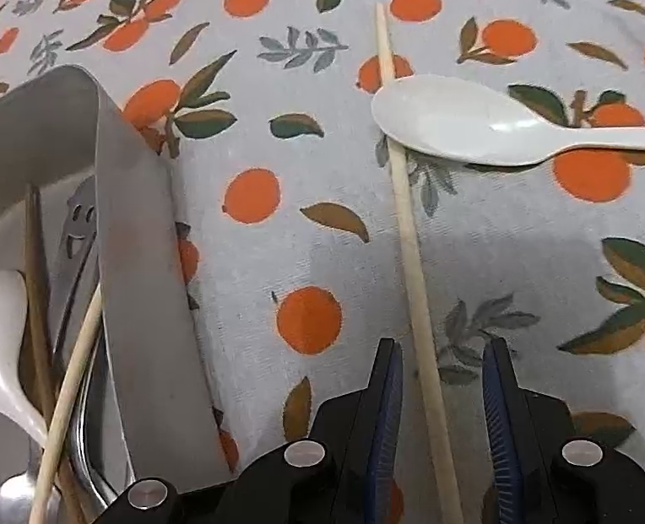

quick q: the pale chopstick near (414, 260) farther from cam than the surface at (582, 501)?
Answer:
yes
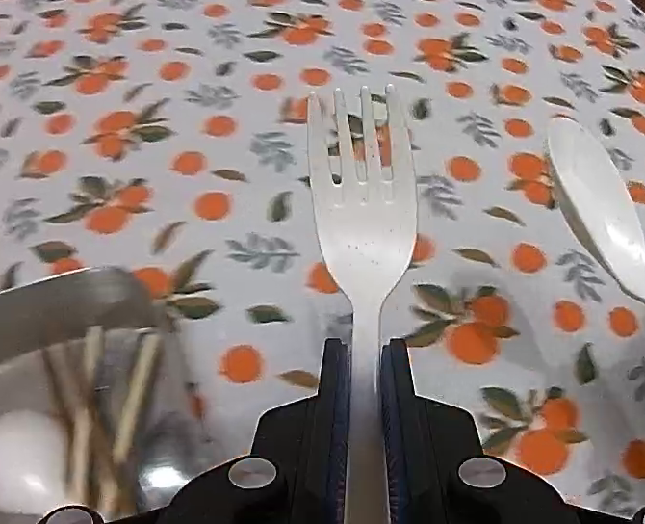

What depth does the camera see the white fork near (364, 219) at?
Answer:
5.9 inches
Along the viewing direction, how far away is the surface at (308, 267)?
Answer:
12.7 inches
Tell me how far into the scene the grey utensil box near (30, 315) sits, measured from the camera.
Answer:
10.4 inches
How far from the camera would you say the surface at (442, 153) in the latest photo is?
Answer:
14.7 inches
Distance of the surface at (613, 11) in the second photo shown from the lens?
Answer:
19.6 inches
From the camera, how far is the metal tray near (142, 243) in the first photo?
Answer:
5.7 inches
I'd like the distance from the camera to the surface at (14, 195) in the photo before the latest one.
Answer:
7.8 inches
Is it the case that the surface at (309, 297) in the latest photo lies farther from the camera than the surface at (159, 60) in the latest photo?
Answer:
no
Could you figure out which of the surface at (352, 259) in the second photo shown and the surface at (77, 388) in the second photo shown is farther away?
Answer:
the surface at (77, 388) in the second photo shown
